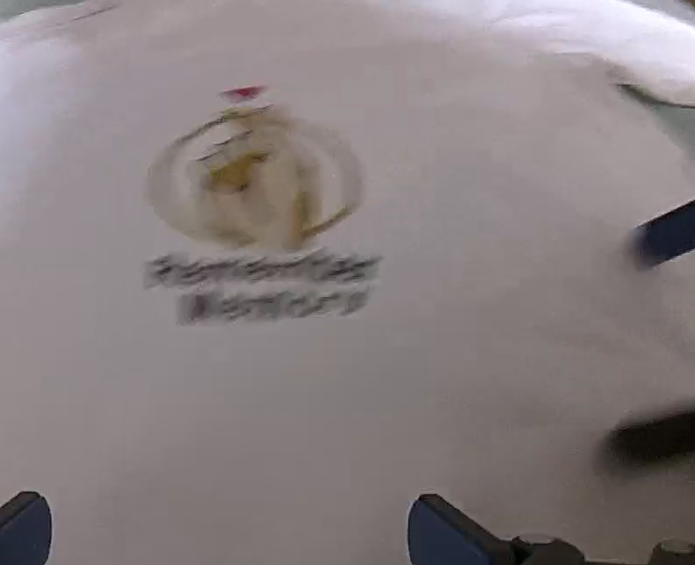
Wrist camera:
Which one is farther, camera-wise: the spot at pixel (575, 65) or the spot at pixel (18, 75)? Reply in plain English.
Seen from the camera, of the spot at pixel (575, 65) and the spot at pixel (18, 75) the further one is the spot at pixel (575, 65).

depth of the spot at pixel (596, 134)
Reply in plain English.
Along the camera's viewing axis, the spot at pixel (596, 134) is 31.3 cm out.

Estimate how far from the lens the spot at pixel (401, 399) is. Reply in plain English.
The camera is separated from the spot at pixel (401, 399) by 19.4 cm.

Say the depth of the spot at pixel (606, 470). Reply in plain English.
From the viewpoint of this photo, the spot at pixel (606, 470) is 18.8 cm away.

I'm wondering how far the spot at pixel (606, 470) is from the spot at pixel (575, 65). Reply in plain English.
The Euclidean distance from the spot at pixel (575, 65) to the spot at pixel (606, 470) measures 25.2 cm.

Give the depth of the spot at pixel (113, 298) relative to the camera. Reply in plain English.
The spot at pixel (113, 298) sits 20.4 cm from the camera.

